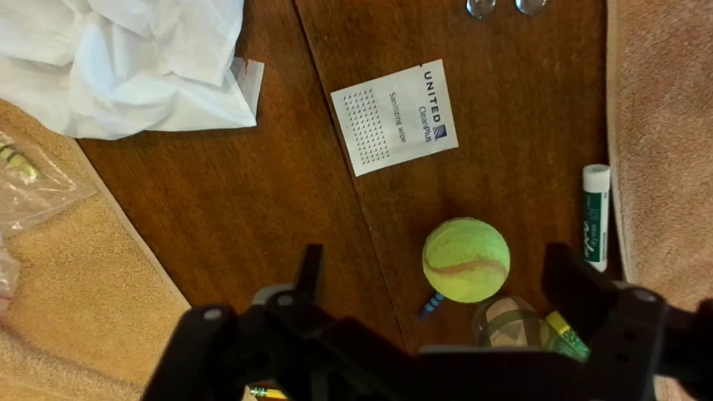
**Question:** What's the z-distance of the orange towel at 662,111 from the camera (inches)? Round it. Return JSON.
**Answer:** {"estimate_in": 12}

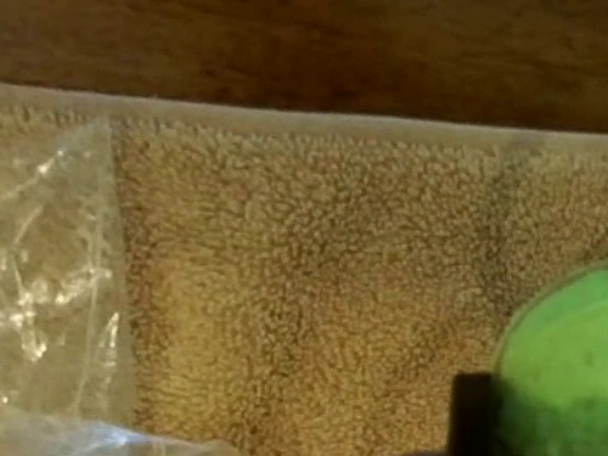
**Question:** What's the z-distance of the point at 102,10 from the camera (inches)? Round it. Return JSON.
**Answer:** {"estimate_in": 8}

